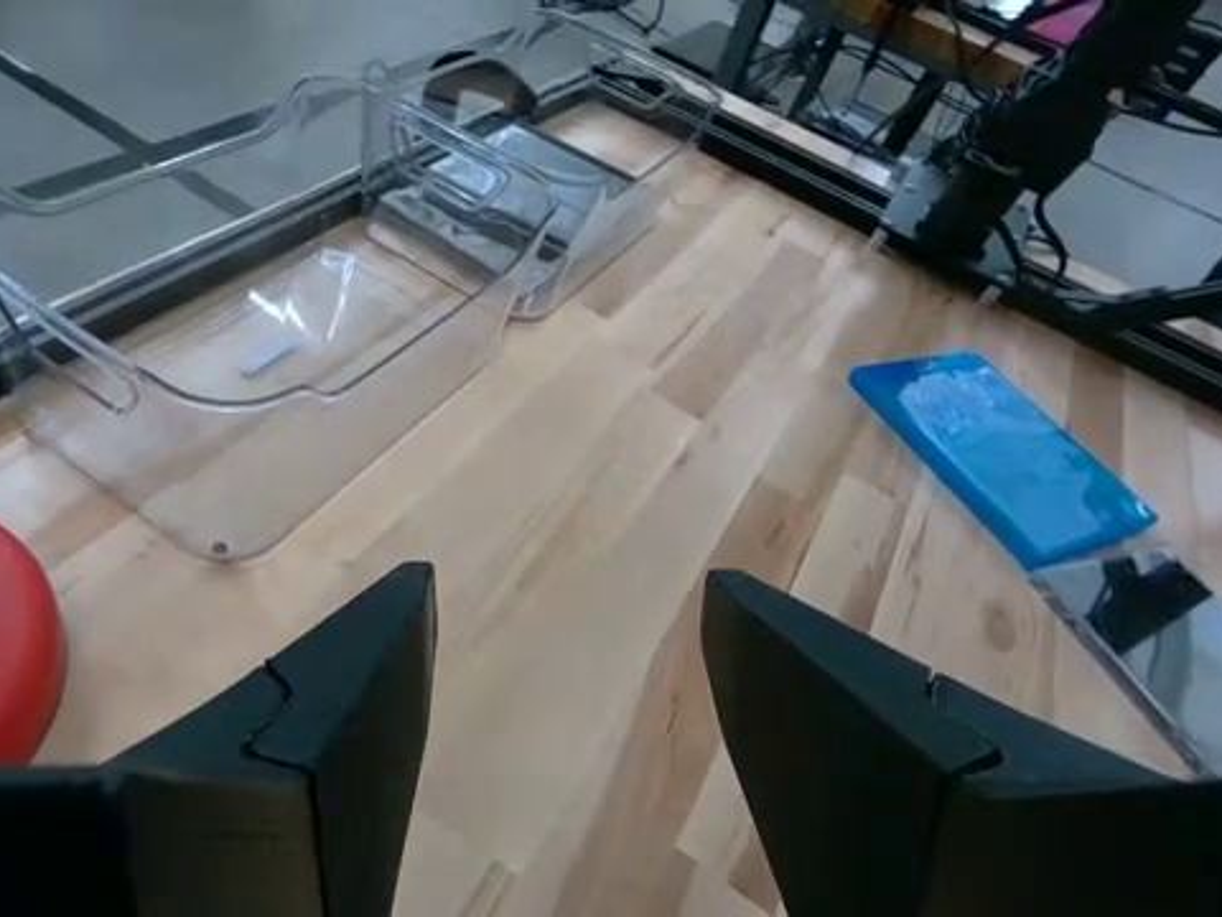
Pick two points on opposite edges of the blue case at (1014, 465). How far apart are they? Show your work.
True size ≈ 17.5 cm
Edge pixels: (910, 360), (1099, 550)
Size in the image = √((1099 - 910)² + (550 - 360)²) = 268 px
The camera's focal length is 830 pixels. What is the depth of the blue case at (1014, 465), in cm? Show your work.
Depth = focal length · true size / size in the image = 830 · 17.5 / 268 = 54.2 cm
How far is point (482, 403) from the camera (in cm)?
47.5
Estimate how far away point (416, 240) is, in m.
0.570
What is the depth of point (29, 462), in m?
0.373
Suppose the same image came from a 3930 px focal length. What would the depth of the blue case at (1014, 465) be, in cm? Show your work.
Depth = focal length · true size / size in the image = 3930 · 17.5 / 268 = 256.6 cm
